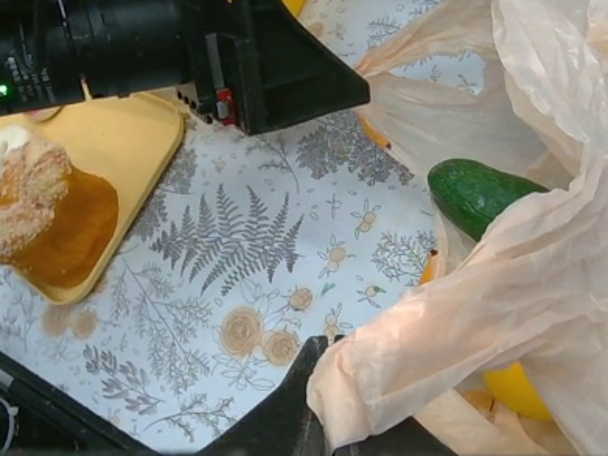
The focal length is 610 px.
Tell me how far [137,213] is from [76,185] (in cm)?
5.9

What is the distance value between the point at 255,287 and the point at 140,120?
242 mm

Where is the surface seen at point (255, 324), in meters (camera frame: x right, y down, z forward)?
(-0.037, 0.076, 0.476)

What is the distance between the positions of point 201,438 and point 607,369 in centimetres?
35.8

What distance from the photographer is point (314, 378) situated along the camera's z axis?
10.3 centimetres

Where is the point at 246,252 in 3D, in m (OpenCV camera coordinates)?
(-0.047, 0.021, 0.507)

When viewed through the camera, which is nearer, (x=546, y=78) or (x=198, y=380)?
(x=546, y=78)

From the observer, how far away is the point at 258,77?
322mm

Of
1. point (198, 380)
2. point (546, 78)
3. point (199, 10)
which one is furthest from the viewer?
point (198, 380)

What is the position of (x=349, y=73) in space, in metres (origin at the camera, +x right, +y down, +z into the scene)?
(0.026, -0.088, 0.356)

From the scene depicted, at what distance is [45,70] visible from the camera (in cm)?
31.9

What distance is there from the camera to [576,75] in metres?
0.23

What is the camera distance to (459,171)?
1.102 feet

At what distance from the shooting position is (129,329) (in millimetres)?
537

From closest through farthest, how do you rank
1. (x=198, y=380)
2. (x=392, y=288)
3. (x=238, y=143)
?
(x=392, y=288) < (x=198, y=380) < (x=238, y=143)

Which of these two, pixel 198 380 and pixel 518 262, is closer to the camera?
pixel 518 262

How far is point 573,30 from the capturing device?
0.789 ft

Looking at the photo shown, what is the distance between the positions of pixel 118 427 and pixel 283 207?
0.23 m

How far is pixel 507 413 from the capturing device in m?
0.32

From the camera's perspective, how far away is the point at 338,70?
1.158 feet

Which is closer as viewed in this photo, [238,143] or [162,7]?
[162,7]

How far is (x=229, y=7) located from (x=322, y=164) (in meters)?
0.20

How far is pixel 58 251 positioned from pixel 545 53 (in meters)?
0.45
